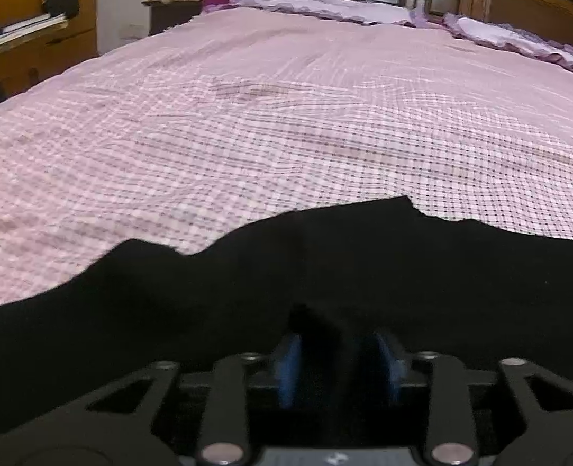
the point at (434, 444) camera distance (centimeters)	5.8
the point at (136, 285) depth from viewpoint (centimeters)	16.4
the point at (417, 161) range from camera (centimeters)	29.4
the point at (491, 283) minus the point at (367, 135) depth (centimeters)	-13.8
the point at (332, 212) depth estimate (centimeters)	23.2
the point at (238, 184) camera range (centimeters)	25.8
